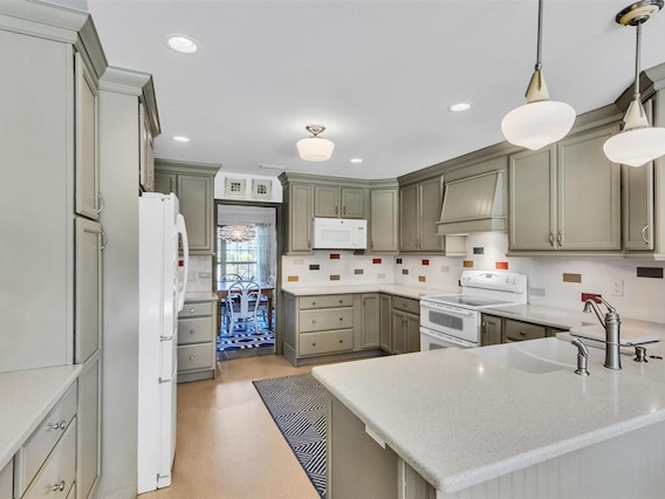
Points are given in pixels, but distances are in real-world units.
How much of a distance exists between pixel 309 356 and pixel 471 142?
9.52 ft

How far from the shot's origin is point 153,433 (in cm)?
207

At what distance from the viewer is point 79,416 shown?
1.58 metres

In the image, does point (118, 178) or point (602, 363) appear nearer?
point (602, 363)

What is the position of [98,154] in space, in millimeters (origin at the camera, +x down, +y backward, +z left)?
(-496, -1901, 1210)

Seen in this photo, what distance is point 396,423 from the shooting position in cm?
95

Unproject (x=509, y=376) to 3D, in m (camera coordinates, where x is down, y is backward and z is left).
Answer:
(0.46, -1.28, -0.65)

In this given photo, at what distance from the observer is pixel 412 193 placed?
441 cm

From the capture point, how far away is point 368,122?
2.69m

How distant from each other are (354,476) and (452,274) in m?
3.30

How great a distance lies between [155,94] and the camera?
7.38 ft

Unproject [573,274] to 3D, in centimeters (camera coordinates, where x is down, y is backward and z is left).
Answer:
(21, -287, -197)

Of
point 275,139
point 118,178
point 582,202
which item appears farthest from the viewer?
point 275,139

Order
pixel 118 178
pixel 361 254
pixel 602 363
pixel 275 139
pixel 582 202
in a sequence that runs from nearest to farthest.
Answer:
pixel 602 363, pixel 118 178, pixel 582 202, pixel 275 139, pixel 361 254

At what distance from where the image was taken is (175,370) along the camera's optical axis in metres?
2.32

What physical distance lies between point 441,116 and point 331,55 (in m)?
1.11

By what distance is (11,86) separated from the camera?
1432mm

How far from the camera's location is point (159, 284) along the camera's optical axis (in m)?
2.04

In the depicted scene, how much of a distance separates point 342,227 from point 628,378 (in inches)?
139

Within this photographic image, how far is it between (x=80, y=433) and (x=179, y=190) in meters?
2.83

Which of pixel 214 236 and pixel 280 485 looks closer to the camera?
pixel 280 485

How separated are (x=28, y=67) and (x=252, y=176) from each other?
124 inches

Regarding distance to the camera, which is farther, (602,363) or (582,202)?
(582,202)
